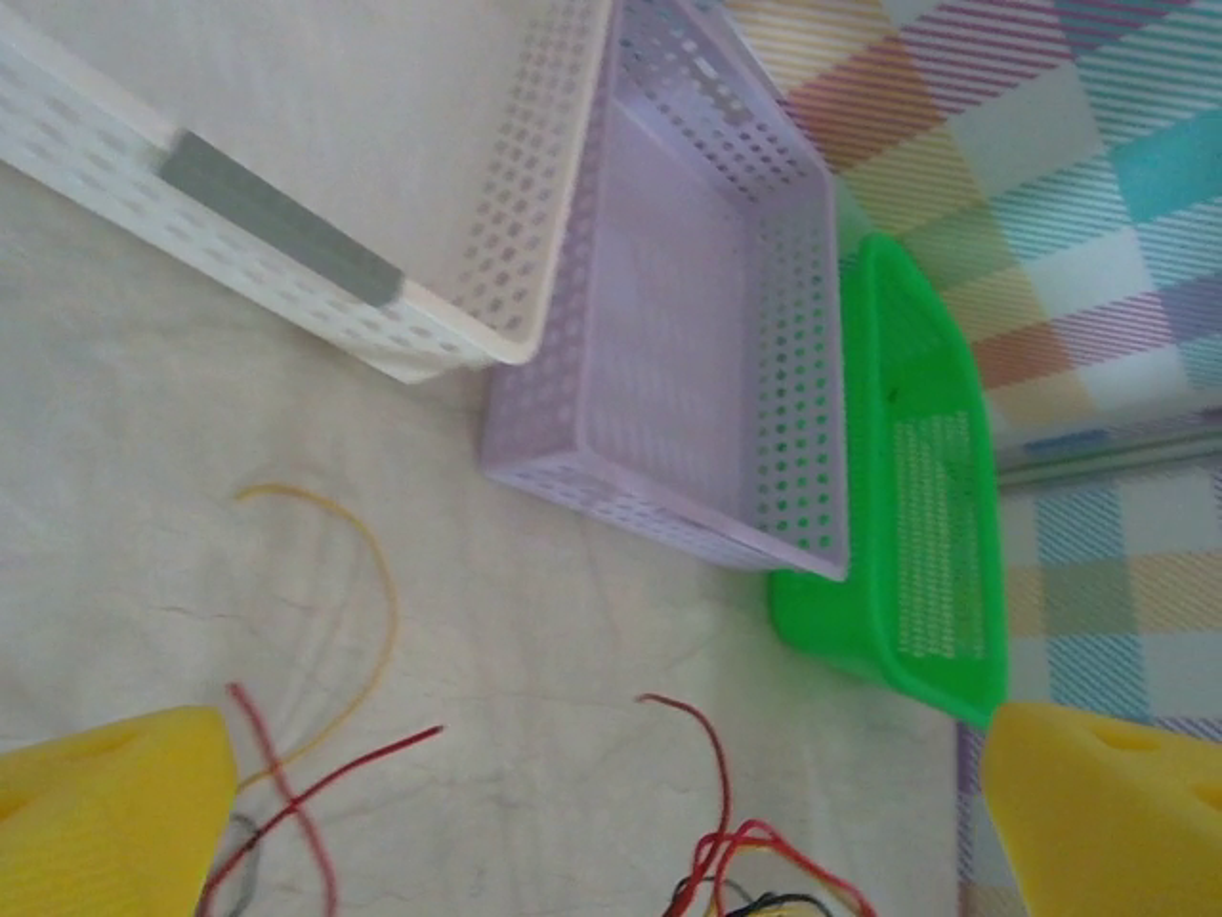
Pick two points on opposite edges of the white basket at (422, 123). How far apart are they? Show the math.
Actual span ≈ 19.5 cm
Edge pixels: (60, 191), (571, 191)
Span in pixels = 571 - 60 = 511 px
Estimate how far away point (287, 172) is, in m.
0.329
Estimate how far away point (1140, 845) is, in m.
0.068
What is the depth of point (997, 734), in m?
0.091
